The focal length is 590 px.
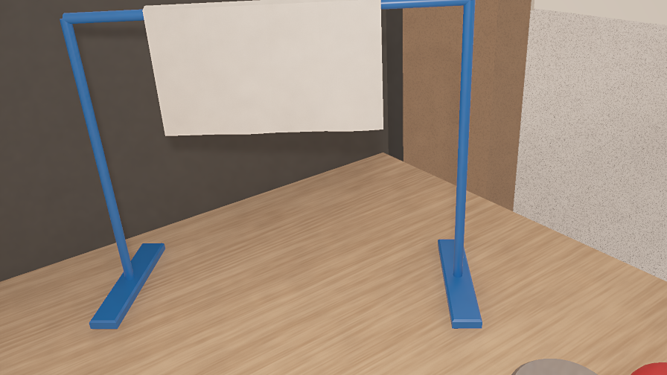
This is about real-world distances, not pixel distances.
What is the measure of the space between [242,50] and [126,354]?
324 millimetres

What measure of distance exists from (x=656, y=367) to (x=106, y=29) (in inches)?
26.07

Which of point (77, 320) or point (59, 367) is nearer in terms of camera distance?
point (59, 367)

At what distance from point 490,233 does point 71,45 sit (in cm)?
53.5

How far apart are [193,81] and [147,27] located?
0.211ft

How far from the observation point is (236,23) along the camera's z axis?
1.814 feet

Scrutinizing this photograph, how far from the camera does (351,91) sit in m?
0.571

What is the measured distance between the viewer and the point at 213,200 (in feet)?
2.843

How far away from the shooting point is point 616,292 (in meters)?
0.643

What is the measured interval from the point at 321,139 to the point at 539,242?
0.371 meters

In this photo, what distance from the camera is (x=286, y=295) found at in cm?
67.4

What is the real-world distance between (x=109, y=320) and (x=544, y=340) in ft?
1.473

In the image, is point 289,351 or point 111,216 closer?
point 289,351

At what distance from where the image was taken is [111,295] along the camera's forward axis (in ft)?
2.201

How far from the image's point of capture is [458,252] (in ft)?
2.133

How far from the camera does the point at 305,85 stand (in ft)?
1.882

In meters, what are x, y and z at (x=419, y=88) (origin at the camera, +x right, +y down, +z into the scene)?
(0.242, -0.277, 1.666)

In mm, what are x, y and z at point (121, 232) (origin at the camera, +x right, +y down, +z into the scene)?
(-240, 51, 671)

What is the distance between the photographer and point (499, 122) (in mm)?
1503

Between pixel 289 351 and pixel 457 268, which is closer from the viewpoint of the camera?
pixel 289 351

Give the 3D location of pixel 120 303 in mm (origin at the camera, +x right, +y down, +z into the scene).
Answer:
(-236, 128, 657)
